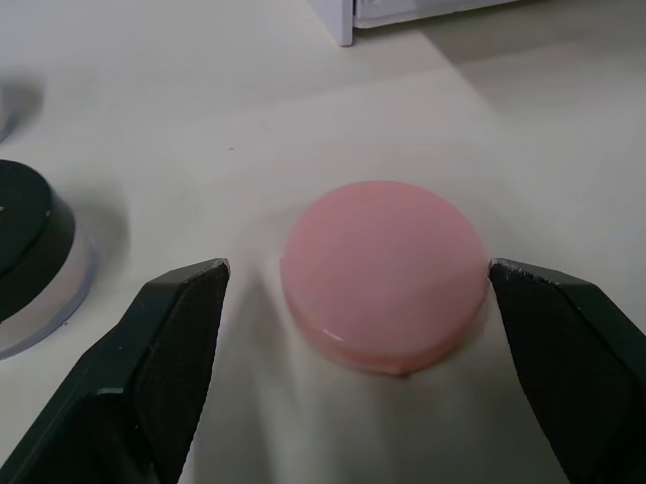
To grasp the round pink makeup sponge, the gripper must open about 1.9 inches.
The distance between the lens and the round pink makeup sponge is 3.8 inches.
